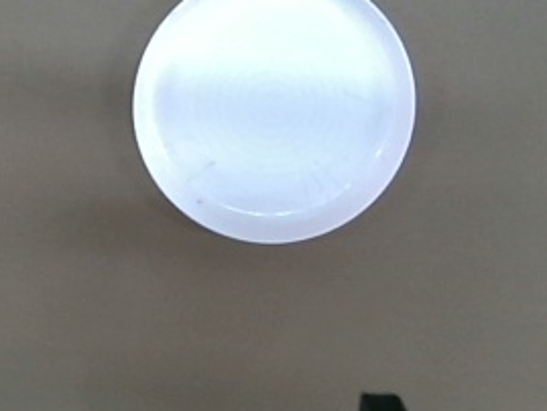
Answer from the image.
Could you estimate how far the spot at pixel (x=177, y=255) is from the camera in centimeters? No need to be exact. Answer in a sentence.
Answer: Looking through the camera, the spot at pixel (x=177, y=255) is about 56 centimeters away.
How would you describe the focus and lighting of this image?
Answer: Slightly soft, with bright overexposed areas
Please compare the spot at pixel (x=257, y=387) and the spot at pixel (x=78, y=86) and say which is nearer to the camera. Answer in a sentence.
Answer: The nearer to the camera, of the spot at pixel (x=257, y=387) and the spot at pixel (x=78, y=86), is the spot at pixel (x=78, y=86).
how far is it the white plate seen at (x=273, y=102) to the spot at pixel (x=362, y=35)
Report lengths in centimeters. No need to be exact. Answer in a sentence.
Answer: The white plate seen at (x=273, y=102) and the spot at pixel (x=362, y=35) are 7 centimeters apart.
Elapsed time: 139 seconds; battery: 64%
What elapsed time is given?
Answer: 139 seconds
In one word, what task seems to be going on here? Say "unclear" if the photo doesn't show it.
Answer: Unclear
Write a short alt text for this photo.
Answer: A round white plate sits on a plain brownish-grey surface, seen from above.
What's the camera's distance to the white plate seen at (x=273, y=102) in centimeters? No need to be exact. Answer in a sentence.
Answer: The white plate seen at (x=273, y=102) appears at a camera distance of 53 centimeters.
